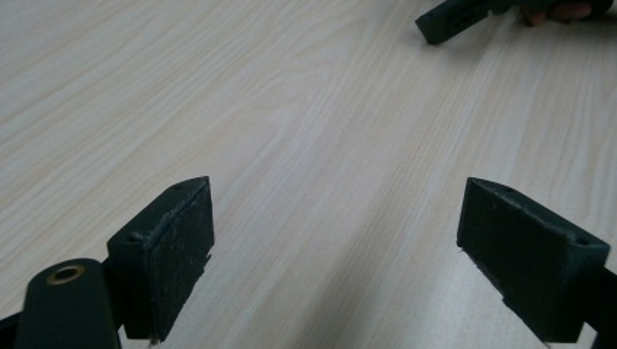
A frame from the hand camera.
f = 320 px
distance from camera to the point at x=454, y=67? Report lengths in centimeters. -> 21.8 centimeters.
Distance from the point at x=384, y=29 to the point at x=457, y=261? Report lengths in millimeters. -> 177 millimeters.
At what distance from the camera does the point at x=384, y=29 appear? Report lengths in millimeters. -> 239 millimeters.
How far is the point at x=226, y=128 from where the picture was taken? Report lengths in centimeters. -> 18.5 centimeters.
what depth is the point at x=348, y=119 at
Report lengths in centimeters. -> 19.1 centimeters.
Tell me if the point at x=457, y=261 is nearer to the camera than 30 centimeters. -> Yes.
